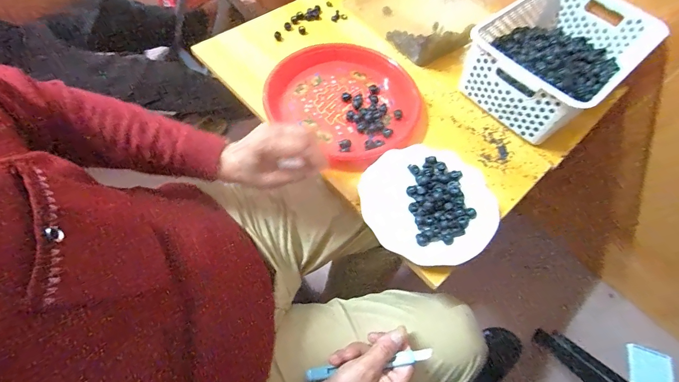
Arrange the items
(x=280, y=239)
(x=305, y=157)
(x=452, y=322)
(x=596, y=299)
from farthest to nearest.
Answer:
(x=596, y=299) > (x=280, y=239) > (x=452, y=322) > (x=305, y=157)

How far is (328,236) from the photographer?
0.538 meters

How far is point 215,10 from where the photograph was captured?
1.298 m

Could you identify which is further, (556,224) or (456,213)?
(556,224)

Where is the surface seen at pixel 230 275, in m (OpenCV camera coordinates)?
(-0.137, 0.107, 0.430)

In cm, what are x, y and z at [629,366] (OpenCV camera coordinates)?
(72.1, 43.6, 84.8)

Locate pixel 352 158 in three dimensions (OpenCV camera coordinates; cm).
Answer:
(2.0, -4.8, 49.7)

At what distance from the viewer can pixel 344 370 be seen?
37.3 centimetres

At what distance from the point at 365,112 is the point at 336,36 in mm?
230

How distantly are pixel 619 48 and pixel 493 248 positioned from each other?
57.7cm

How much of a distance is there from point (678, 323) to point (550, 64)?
77.2 centimetres

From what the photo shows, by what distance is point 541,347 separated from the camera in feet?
2.706

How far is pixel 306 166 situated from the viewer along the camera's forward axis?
420mm

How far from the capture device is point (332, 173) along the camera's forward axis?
0.529m

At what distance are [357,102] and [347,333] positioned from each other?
1.183ft

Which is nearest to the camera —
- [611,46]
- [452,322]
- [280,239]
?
[452,322]

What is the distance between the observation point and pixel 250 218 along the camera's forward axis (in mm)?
497

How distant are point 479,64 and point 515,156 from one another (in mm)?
160

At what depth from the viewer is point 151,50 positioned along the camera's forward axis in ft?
4.255

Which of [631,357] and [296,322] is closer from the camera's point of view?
[296,322]

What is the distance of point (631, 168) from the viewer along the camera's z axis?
2.703 ft

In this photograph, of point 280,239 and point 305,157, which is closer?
point 305,157

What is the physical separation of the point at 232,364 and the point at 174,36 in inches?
51.30
